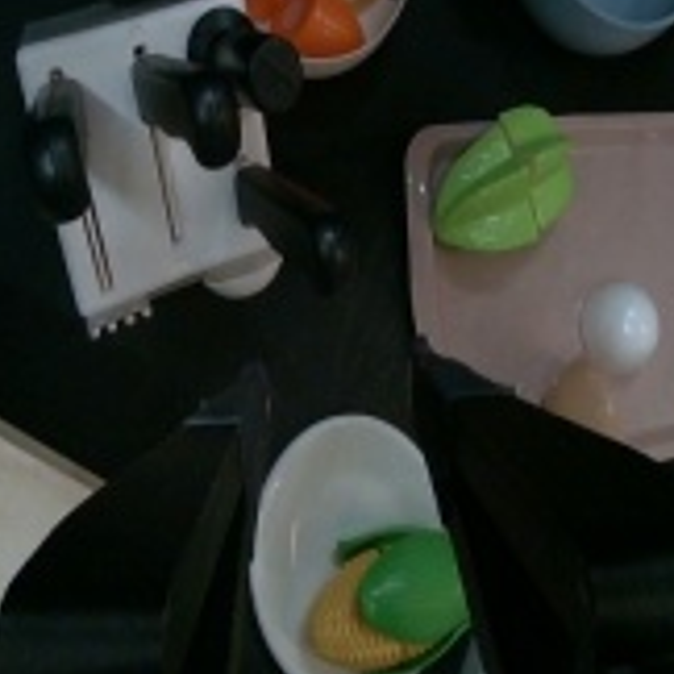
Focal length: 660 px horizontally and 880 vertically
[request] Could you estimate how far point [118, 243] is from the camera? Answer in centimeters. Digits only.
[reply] 21.4
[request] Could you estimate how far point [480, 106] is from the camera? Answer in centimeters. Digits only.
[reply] 37.1
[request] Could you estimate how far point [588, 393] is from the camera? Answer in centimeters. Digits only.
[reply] 34.2
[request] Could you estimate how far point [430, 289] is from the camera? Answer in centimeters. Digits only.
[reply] 34.3
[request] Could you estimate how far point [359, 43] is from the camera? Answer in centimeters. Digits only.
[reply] 33.6
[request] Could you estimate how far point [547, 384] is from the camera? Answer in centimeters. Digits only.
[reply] 35.6
